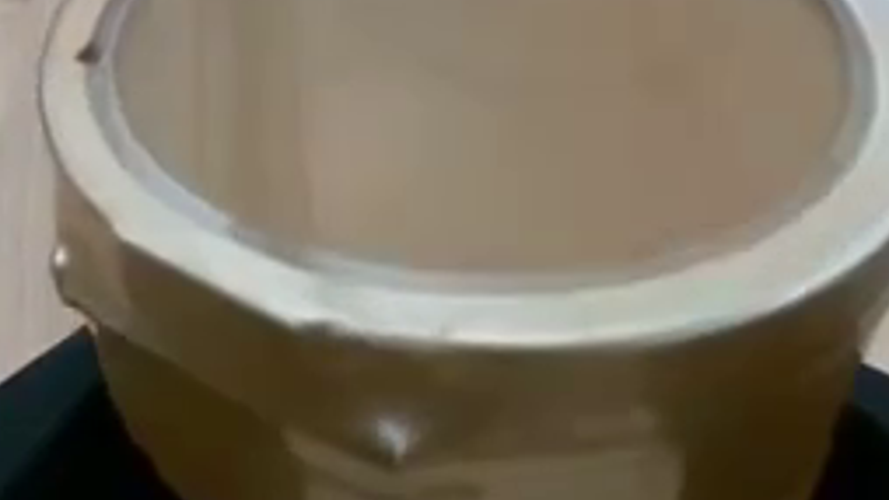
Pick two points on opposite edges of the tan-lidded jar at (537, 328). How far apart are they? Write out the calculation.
Physical span ≈ 4.7 cm
Endpoints: (96, 328), (869, 328)
Span in pixels = 869 - 96 = 773 px
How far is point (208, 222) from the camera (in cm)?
6.5
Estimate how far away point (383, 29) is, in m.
0.093
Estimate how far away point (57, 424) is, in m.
0.083
